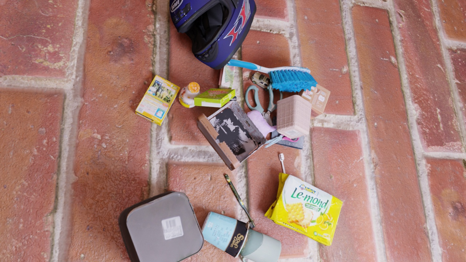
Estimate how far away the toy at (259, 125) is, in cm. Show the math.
Edge pixels: (251, 110), (270, 132)
True span across the view ≈ 9.5 cm
Span in the image = √((270 - 251)² + (132 - 110)²) = 29 px
Focal length ≈ 330 px
Distance = focal length × true span / span in the image = 330 × 9.5 / 29 = 108.1 cm
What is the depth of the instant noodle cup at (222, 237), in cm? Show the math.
Edge pixels: (203, 224), (244, 242)
True span across the view ≈ 13.0 cm
Span in the image = √((244 - 203)² + (242 - 224)²) = 45 px
Distance = focal length × true span / span in the image = 330 × 13.0 / 45 = 95.3 cm
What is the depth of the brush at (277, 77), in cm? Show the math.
Edge pixels: (227, 64), (311, 74)
True span across the view ≈ 27.9 cm
Span in the image = √((311 - 227)² + (74 - 64)²) = 85 px
Distance = focal length × true span / span in the image = 330 × 27.9 / 85 = 108.3 cm
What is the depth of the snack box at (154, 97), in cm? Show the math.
Edge pixels: (168, 80), (147, 119)
True span across the view ≈ 13.8 cm
Span in the image = √((168 - 147)² + (119 - 80)²) = 44 px
Distance = focal length × true span / span in the image = 330 × 13.8 / 44 = 103.5 cm
